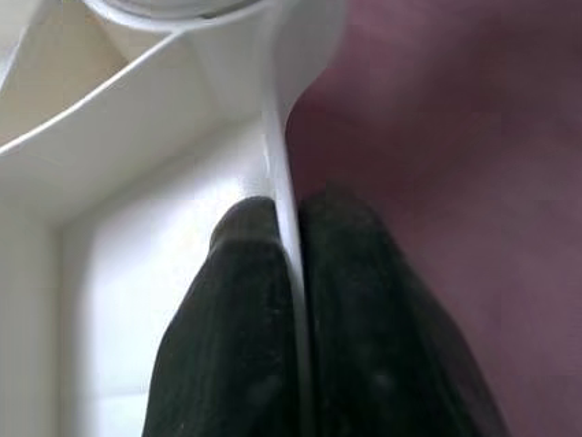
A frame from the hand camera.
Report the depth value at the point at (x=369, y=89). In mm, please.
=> 182 mm
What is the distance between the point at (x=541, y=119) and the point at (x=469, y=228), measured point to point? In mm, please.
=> 42 mm
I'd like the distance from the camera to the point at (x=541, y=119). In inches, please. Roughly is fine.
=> 7 in
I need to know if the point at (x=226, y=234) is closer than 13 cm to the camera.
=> Yep
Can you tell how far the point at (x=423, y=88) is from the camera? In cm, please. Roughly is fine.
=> 18 cm
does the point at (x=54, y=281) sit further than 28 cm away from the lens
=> Nope
